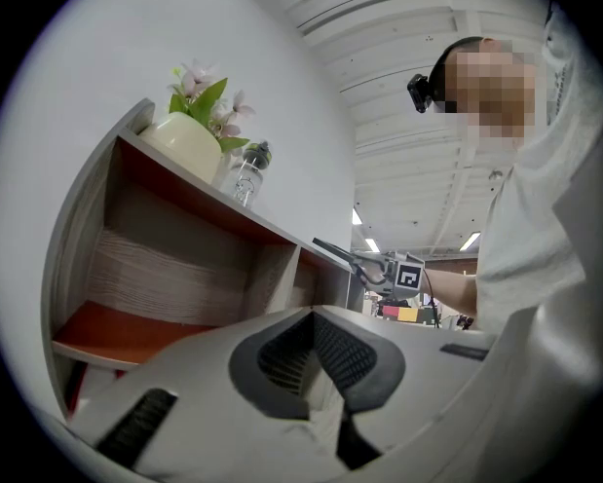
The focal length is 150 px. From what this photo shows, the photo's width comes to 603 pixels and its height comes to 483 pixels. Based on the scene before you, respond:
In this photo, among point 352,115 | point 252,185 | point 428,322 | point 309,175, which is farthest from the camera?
point 428,322

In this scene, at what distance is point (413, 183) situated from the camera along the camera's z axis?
189.1 cm

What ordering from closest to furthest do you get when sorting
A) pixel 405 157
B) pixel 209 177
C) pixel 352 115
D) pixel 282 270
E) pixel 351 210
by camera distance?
pixel 209 177 → pixel 282 270 → pixel 351 210 → pixel 352 115 → pixel 405 157

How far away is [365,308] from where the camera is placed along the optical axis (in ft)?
7.887

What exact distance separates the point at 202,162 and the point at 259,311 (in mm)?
279

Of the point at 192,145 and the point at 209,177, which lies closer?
the point at 192,145

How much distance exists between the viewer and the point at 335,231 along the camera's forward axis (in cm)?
75.3

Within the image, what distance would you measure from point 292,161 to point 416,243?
503.6 centimetres

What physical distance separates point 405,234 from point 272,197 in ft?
13.918

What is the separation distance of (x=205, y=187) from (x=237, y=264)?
204 mm

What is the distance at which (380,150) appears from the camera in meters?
1.550

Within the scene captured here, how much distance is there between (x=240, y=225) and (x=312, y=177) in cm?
44.2

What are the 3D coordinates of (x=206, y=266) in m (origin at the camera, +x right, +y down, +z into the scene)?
(-0.185, 0.049, 0.255)

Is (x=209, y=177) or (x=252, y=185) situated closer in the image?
(x=209, y=177)

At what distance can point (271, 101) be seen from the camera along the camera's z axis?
1.259 ft

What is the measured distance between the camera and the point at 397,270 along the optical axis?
0.275 metres

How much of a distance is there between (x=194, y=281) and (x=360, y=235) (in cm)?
398.7

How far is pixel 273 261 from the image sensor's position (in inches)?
12.00

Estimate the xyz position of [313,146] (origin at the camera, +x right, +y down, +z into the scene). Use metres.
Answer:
(0.053, -0.429, 0.591)

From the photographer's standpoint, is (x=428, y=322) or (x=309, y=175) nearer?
(x=309, y=175)

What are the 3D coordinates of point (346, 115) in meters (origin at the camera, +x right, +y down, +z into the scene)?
(0.419, -1.177, 1.080)

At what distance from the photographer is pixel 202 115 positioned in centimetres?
15.6

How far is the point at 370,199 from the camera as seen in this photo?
8.368 feet
